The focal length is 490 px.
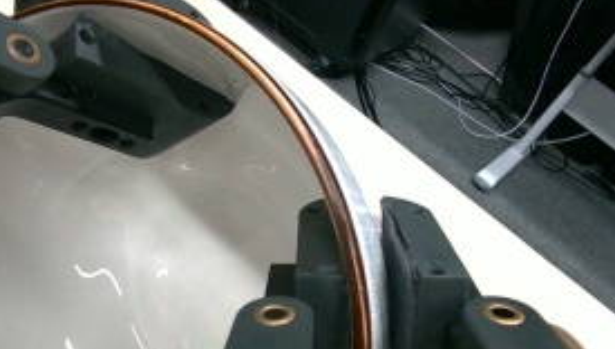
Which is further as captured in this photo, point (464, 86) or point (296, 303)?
point (464, 86)

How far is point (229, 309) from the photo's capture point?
0.13 meters

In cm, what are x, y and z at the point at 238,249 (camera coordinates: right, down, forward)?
(-1.8, 2.0, 12.6)

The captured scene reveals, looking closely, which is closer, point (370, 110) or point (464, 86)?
point (370, 110)

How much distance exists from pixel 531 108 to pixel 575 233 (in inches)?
20.05

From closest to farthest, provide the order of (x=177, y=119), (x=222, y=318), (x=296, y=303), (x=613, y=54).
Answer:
(x=296, y=303) → (x=177, y=119) → (x=222, y=318) → (x=613, y=54)

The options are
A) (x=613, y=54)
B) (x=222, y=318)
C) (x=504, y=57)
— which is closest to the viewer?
(x=222, y=318)

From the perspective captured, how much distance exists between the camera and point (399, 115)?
1822 mm

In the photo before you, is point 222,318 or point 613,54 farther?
point 613,54

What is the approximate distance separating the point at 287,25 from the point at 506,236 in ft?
4.82

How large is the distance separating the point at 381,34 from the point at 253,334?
169.4 cm

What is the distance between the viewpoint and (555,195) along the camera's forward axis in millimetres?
1845

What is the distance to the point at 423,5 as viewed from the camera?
6.171 feet

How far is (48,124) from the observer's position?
91 millimetres

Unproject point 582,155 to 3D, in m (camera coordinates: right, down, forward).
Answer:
(1.156, -0.079, 2.015)

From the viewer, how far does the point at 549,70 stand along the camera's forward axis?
1862 mm

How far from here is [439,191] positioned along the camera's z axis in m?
0.40

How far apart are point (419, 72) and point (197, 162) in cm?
212.1

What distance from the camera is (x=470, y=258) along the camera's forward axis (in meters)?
0.35

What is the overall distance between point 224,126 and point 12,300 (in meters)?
0.07

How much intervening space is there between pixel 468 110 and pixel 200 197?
2.08 m

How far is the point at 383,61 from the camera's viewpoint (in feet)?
6.74

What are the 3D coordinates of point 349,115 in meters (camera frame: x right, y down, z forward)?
(0.038, -0.052, 0.432)
